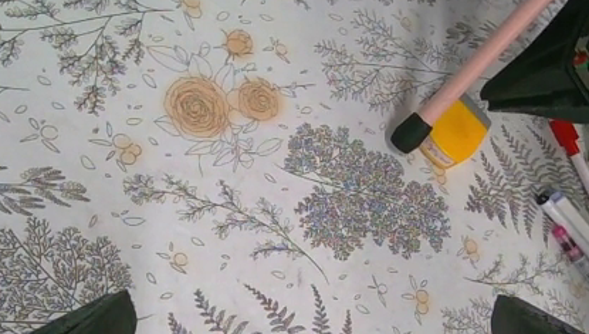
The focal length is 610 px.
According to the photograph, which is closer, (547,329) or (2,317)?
(547,329)

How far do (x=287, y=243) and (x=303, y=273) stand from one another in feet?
0.066

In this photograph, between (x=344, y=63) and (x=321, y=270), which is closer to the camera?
(x=321, y=270)

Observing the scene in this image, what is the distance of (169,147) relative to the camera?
0.354 m

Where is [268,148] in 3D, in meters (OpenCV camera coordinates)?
(-0.015, -0.011, 0.382)

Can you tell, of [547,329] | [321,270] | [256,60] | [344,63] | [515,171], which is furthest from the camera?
[515,171]

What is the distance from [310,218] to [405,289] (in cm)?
8.0

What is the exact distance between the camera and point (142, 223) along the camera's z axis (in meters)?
0.331

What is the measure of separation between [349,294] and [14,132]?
8.18 inches

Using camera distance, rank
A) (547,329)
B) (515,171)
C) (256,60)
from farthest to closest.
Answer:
1. (515,171)
2. (256,60)
3. (547,329)

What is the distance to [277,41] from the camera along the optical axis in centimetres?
41.3

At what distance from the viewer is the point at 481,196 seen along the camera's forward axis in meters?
0.451

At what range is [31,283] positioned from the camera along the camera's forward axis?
0.973 ft

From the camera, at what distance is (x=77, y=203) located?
1.049 ft

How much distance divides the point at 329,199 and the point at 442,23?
194 millimetres

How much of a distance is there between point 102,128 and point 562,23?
0.974 feet

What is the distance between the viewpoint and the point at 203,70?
38.1cm

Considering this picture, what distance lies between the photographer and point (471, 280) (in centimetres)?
41.9

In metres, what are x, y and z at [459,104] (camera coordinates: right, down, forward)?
(0.118, -0.044, 0.438)

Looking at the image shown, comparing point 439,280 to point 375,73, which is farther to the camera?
point 375,73

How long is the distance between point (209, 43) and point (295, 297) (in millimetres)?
165

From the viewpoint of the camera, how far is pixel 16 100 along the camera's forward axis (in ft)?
1.066

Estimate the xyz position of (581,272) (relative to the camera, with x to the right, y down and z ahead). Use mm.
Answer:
(229, 84, 471)
